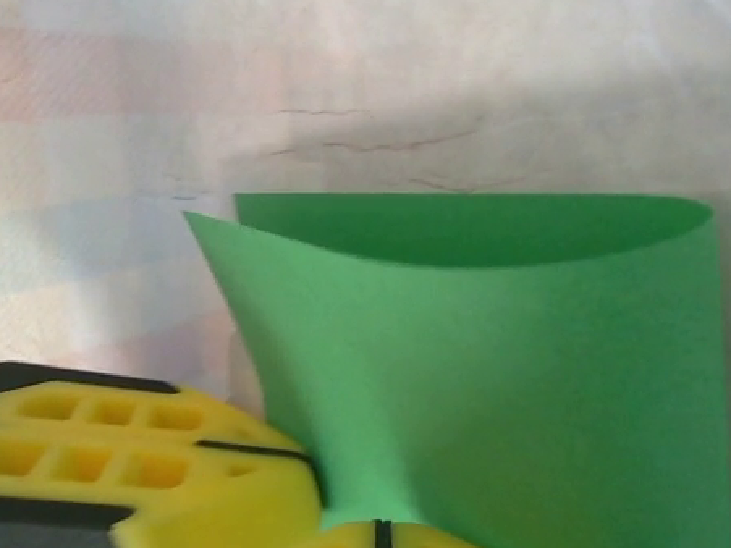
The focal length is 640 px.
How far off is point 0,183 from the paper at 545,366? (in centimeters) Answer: 23 cm
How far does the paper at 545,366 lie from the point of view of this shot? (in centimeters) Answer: 6 cm
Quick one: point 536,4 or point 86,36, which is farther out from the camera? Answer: Point 86,36
